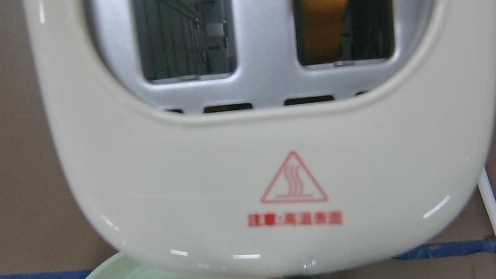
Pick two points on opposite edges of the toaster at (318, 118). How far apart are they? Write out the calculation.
Physical span ≈ 12.2 cm
Opposite edges: (48, 118), (493, 118)
Span in the image = 493 − 48 = 445 px
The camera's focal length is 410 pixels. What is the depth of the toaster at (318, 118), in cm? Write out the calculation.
Distance from the camera = focal length × physical span ÷ span in the image = 410 × 12.2 ÷ 445 = 11.2 cm
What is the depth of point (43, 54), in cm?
10.8
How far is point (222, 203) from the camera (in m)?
0.111
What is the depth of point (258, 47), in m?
0.109
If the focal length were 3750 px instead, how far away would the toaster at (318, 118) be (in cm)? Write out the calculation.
Distance from the camera = focal length × physical span ÷ span in the image = 3750 × 12.2 ÷ 445 = 102.8 cm
